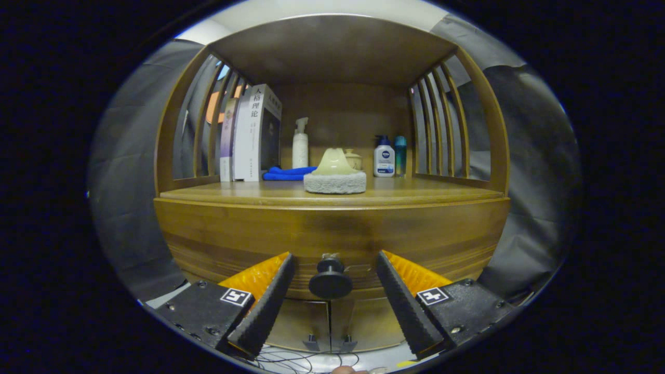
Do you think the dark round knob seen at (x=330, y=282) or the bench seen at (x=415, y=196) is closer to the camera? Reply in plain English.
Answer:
Of the dark round knob seen at (x=330, y=282) and the bench seen at (x=415, y=196), the camera is closer to the dark round knob.
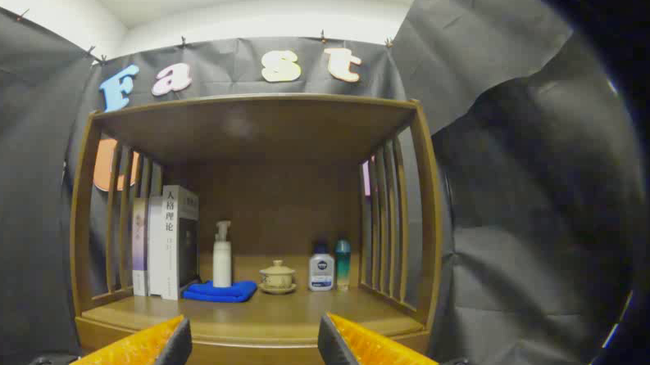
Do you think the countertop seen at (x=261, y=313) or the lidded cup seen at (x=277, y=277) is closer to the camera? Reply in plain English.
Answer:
Of the countertop seen at (x=261, y=313) and the lidded cup seen at (x=277, y=277), the camera is closer to the countertop.
